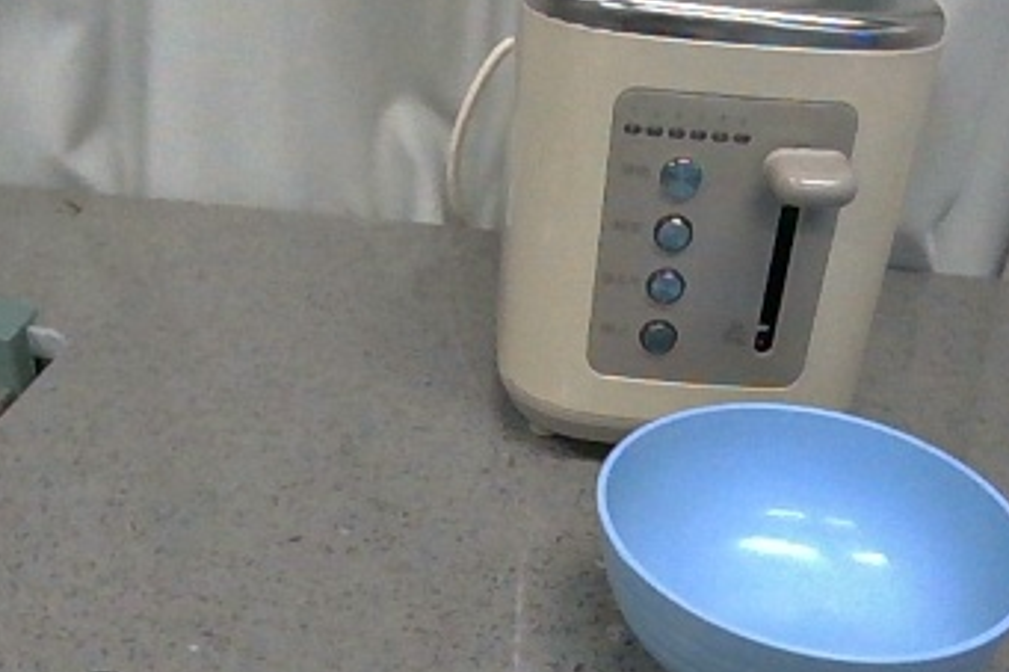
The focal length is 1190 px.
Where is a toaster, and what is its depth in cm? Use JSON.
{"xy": [723, 69], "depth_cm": 39.7}
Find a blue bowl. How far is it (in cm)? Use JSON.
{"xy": [815, 569], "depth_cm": 42.2}
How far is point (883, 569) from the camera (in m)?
0.415
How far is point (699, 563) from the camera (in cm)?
41.4
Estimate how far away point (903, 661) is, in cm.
31.2
